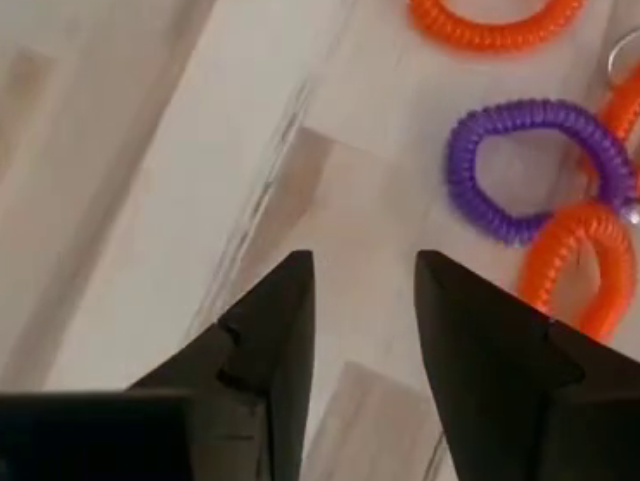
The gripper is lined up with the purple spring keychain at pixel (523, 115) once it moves 2.0 in right and 0.5 in up.
